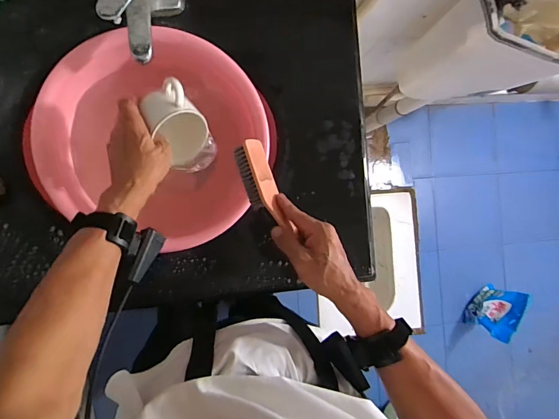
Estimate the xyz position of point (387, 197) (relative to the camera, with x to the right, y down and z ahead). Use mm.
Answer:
(419, -48, 1475)

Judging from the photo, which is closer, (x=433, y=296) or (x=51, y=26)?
(x=51, y=26)

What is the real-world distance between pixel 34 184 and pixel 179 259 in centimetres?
24.1

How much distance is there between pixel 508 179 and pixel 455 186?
206 mm

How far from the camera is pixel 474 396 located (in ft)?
5.01

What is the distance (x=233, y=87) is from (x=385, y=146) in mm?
1000

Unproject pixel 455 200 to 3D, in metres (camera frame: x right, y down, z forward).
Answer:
(0.716, -0.039, 1.548)

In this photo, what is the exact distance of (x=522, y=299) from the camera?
1.39m

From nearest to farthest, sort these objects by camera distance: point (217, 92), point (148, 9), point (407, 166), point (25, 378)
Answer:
point (25, 378), point (148, 9), point (217, 92), point (407, 166)

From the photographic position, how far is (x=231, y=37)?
617 millimetres

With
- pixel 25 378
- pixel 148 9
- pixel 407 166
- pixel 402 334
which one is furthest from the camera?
pixel 407 166

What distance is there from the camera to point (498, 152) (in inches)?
60.46

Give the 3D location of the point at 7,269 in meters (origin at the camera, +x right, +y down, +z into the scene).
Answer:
(-0.393, 0.086, 0.526)

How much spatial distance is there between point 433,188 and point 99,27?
1332 millimetres

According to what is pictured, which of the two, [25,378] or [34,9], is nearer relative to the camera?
[25,378]

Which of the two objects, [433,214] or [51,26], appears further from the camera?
[433,214]

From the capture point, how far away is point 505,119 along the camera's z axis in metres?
1.53

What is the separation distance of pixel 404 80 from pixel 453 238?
2.924 feet

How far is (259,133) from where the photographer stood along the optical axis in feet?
2.02

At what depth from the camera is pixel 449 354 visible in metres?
1.50

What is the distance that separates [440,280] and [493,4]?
44.34 inches

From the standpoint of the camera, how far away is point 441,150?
59.76 inches

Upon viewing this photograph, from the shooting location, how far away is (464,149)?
1537 mm
